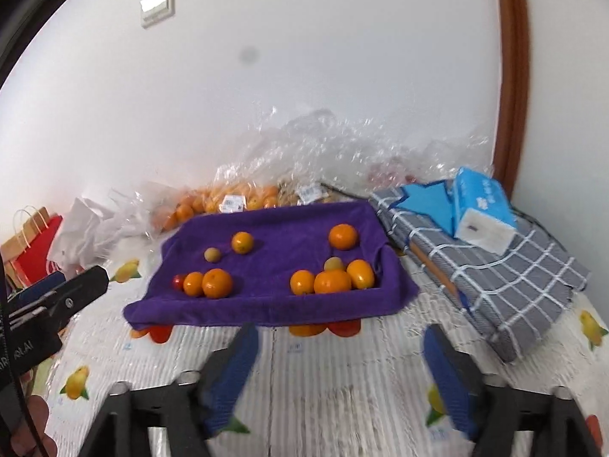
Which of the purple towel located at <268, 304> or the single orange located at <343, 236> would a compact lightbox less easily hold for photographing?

the purple towel

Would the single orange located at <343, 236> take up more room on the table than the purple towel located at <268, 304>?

no

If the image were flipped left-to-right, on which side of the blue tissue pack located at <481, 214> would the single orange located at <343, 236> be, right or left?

right

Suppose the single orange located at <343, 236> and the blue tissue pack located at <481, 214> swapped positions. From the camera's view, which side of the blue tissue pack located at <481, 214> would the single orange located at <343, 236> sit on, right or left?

right

